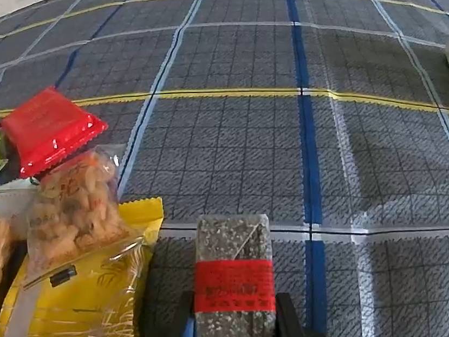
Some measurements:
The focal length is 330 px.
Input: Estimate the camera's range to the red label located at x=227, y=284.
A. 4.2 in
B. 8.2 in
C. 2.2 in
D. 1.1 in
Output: A
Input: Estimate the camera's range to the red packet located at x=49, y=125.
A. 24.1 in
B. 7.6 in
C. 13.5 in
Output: B
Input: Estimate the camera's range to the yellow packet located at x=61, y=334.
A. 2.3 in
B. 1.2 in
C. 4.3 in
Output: C
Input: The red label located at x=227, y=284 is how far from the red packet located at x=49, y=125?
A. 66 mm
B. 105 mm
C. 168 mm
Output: C
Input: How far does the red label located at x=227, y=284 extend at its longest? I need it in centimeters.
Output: 2.6 cm
